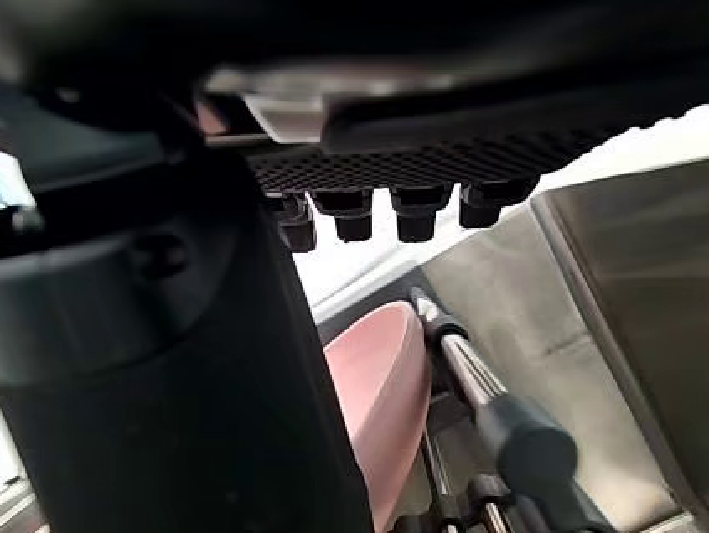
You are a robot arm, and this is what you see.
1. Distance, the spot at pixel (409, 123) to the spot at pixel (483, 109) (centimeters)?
0.9 centimeters
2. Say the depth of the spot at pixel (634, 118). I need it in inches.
2.4 inches
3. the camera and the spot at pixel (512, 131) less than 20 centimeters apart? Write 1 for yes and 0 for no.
1
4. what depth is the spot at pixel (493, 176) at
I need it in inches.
3.5 inches
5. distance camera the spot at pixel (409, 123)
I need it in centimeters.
6.2 centimeters
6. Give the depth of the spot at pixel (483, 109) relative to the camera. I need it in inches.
2.4 inches
